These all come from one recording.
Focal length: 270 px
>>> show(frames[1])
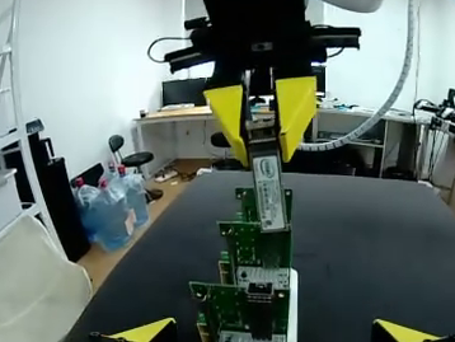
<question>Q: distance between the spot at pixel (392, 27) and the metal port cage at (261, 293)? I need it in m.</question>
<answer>3.29 metres.</answer>
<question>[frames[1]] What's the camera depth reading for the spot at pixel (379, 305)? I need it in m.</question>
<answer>0.28 metres.</answer>
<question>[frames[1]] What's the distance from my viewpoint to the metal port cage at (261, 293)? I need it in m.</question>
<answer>0.14 metres.</answer>
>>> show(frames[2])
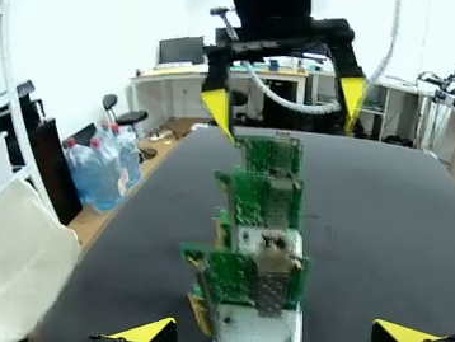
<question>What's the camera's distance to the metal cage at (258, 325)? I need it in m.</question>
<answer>0.14 metres.</answer>
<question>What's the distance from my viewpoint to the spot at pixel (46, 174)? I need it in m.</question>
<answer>1.50 metres.</answer>
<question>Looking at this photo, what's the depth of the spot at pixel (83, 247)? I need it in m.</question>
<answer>1.47 metres.</answer>
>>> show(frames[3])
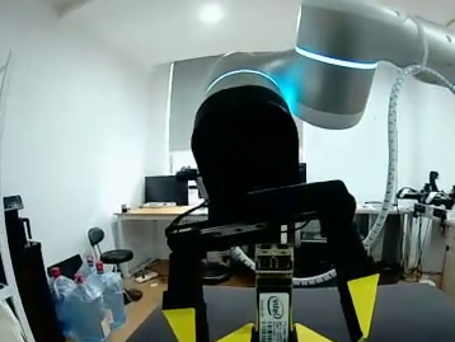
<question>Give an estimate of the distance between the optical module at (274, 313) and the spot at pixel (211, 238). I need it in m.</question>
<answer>0.10 metres.</answer>
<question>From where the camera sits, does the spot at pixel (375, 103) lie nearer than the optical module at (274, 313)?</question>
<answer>Nope.</answer>
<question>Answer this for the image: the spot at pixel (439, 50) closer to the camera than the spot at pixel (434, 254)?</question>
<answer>Yep.</answer>
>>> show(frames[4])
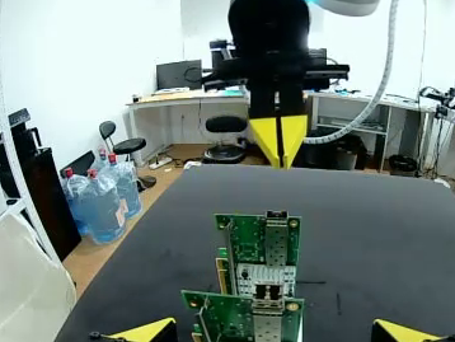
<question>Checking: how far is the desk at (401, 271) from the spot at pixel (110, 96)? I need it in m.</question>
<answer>2.77 metres.</answer>
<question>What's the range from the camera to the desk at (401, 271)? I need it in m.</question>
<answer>0.30 metres.</answer>
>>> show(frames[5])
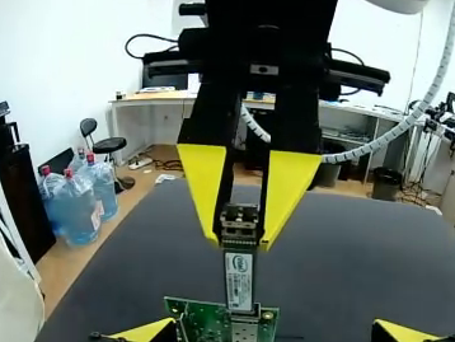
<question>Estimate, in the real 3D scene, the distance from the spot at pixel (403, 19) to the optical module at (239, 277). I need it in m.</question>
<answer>3.22 metres.</answer>
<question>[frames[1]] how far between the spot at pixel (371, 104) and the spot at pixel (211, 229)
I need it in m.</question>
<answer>2.80 metres.</answer>
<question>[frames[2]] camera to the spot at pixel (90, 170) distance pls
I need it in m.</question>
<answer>1.68 metres.</answer>
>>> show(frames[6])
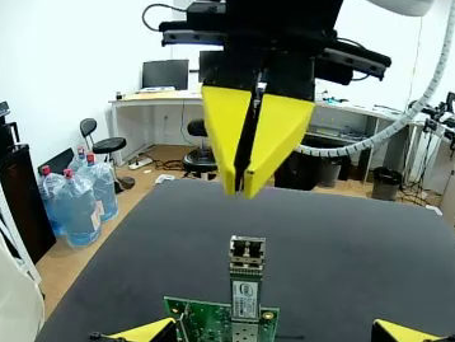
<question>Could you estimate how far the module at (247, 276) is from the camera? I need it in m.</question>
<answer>0.12 metres.</answer>
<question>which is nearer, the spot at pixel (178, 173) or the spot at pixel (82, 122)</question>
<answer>The spot at pixel (82, 122).</answer>
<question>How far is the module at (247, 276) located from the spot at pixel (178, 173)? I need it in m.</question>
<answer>2.56 metres.</answer>
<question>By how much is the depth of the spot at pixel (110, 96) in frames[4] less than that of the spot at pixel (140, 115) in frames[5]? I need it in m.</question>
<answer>0.67 metres.</answer>
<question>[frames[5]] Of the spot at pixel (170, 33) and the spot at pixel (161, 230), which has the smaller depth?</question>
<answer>The spot at pixel (161, 230).</answer>
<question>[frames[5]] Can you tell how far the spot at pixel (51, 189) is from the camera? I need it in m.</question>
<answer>1.53 metres.</answer>
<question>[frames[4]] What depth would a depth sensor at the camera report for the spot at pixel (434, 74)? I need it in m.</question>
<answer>2.16 metres.</answer>
